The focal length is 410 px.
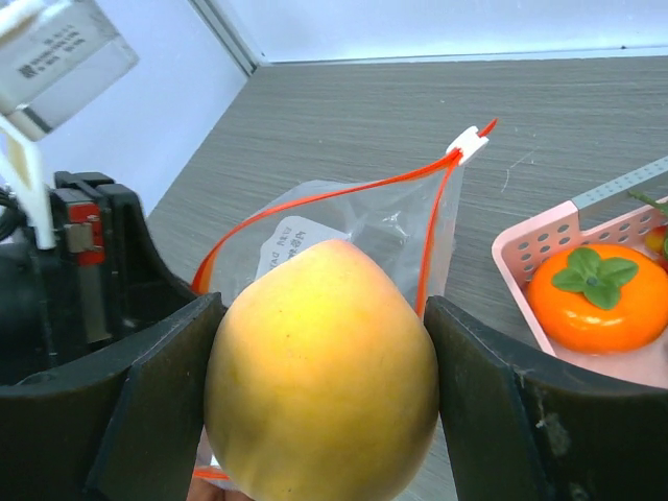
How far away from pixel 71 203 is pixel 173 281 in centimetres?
5.3

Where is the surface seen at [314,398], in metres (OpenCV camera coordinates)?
(-0.003, 0.033, 0.095)

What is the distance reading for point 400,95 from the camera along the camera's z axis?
555 millimetres

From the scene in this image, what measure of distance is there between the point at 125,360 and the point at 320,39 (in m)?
0.699

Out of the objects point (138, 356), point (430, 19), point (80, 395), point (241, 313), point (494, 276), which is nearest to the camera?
point (80, 395)

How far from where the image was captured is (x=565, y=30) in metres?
0.459

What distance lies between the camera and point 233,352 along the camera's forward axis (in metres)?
0.108

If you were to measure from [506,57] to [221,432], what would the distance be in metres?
0.550

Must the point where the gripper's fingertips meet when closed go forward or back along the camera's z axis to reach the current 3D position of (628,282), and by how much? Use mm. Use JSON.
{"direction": "forward", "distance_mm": 115}

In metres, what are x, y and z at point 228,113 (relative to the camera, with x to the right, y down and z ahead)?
(-0.186, -0.263, 0.758)

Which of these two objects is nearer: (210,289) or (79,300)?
(79,300)

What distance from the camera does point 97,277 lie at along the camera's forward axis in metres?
0.136

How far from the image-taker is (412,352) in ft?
0.357

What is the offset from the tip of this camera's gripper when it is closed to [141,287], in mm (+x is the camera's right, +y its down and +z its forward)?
(-72, -5, 13)

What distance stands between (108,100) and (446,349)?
0.722 meters

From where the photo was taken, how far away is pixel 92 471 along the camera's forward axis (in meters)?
0.069

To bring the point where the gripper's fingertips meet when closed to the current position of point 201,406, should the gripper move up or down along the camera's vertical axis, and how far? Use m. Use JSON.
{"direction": "down", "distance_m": 0.030}

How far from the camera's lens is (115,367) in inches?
3.23

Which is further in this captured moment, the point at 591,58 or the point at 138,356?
the point at 591,58

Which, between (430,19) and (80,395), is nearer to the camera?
(80,395)

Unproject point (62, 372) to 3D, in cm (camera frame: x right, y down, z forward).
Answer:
(-5.3, 2.3, 8.1)

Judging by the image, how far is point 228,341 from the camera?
112 millimetres

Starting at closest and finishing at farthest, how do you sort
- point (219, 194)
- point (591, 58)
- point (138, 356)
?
point (138, 356) < point (591, 58) < point (219, 194)

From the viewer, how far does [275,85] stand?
2.387ft

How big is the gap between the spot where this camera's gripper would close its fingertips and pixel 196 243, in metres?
0.493
